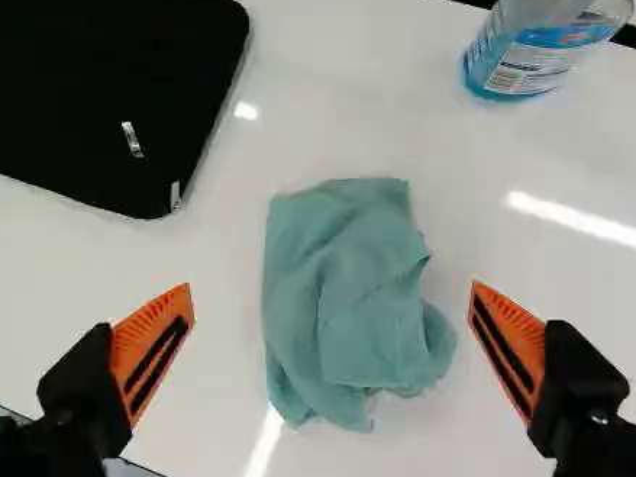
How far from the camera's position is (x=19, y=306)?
13.82 inches

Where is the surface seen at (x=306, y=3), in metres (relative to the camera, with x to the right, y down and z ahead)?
(-0.014, -0.278, 0.391)

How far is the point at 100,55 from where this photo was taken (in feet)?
1.15

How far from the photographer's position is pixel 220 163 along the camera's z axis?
370 millimetres

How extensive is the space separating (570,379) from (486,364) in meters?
0.26

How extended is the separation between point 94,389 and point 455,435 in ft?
1.09

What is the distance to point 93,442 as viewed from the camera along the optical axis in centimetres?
10.4

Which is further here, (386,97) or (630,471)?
(386,97)

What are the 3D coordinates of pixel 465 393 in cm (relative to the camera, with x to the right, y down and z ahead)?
(14.3, 14.9, 34.1)

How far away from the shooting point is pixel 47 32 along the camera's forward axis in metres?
0.35

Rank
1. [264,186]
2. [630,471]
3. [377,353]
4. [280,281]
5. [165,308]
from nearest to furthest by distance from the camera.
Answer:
[630,471]
[165,308]
[377,353]
[280,281]
[264,186]

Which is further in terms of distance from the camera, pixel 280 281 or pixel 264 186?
pixel 264 186

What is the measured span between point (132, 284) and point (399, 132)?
318mm

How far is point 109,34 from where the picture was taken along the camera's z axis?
0.35 meters

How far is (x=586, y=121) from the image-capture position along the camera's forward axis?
368 mm

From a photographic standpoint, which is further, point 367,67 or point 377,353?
point 367,67

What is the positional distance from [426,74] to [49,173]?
0.41m

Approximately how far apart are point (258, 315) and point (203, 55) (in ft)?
0.89

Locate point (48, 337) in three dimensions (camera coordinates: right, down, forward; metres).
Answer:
(-0.262, 0.095, 0.348)

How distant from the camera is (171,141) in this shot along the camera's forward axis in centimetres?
34.1

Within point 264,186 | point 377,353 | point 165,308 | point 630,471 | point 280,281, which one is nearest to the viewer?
point 630,471

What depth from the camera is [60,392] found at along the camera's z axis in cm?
10.8

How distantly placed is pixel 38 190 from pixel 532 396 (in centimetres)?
45.0
